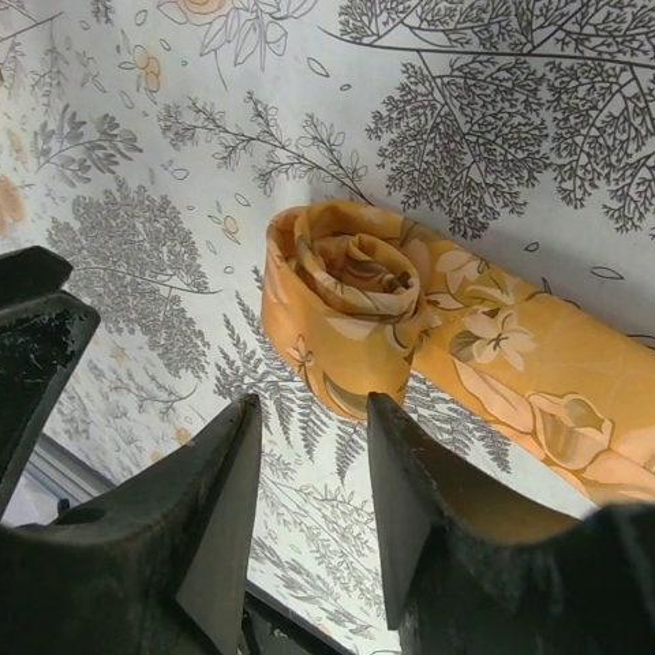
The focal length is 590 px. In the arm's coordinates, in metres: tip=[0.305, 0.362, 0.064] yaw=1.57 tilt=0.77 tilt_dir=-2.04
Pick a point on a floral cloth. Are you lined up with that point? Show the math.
Floral cloth: at (389, 303)
Spot straight below the gripper: (354, 377)
Gap right in the image ≈ 0.003 m
Gap up in the image ≈ 0.020 m
Image right, in the arm's axes = (cos(yaw), sin(yaw)) = (cos(1.57), sin(1.57)) = (0.001, 1.000)
Image up, in the arm's axes = (-sin(yaw), cos(yaw)) = (-1.000, 0.001)
Move = gap right · image right + gap up · image up = 0.003 · (0.001, 1.000) + 0.020 · (-1.000, 0.001) = (-0.020, 0.003) m
Target = tip + move = (0.305, 0.362) + (-0.020, 0.003) = (0.285, 0.365) m
Distance to move = √((-0.020)² + 0.003²) = 0.02022 m
Lined up (within 0.02 m)? 0.02022 ≥ 0.02, so no
